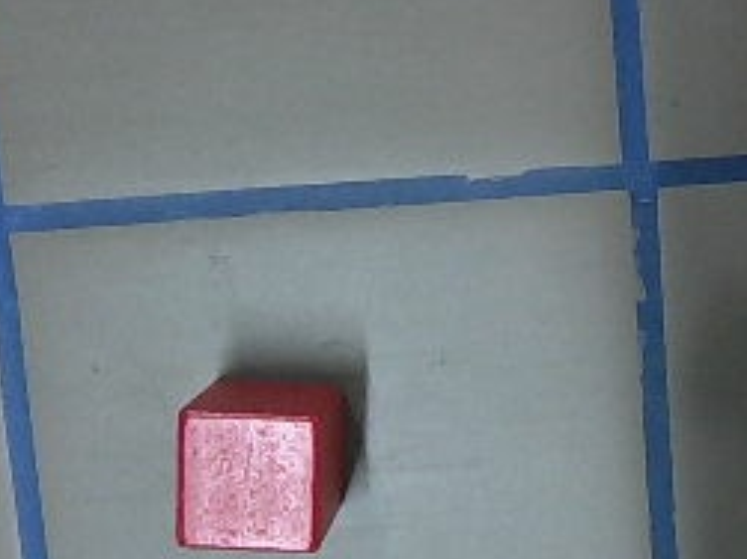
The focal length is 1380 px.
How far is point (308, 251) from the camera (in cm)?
50.9
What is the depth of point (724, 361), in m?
0.51
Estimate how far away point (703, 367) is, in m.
0.51
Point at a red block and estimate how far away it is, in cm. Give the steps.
Location: (260, 444)
Edges: (181, 462), (347, 468)
Span in pixels = sqrt((347 - 181)**2 + (468 - 462)**2) = 166 px
True span ~ 6.0 cm
Depth = focal length * true span / span in pixels = 1380 * 6.0 / 166 = 49.9 cm
